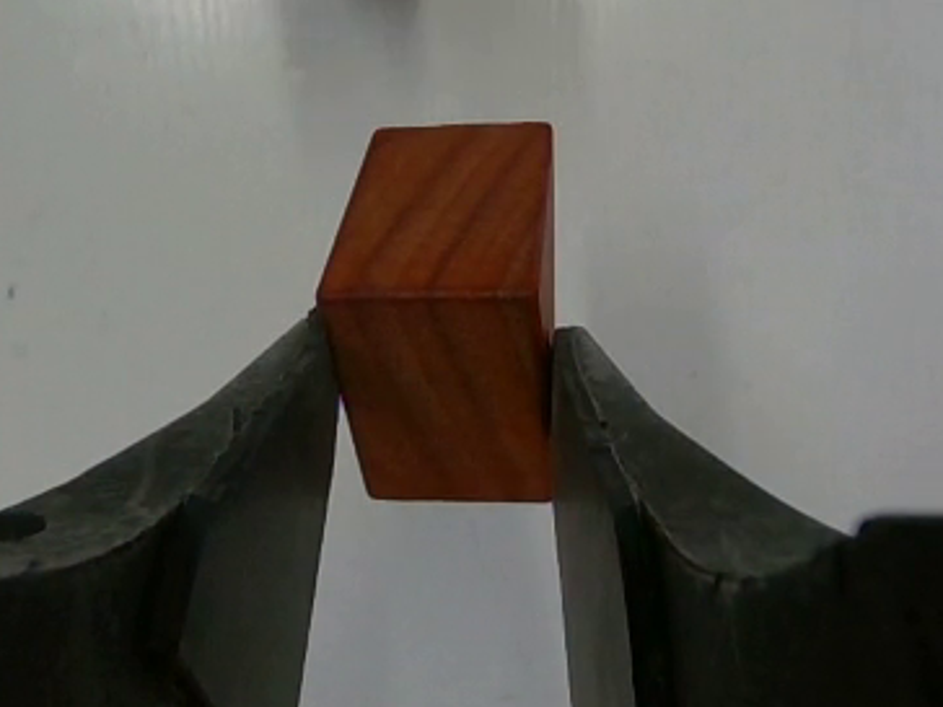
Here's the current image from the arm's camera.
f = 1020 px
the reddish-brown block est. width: 0.031 m.
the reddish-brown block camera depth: 0.136 m.
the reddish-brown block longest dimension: 0.057 m.
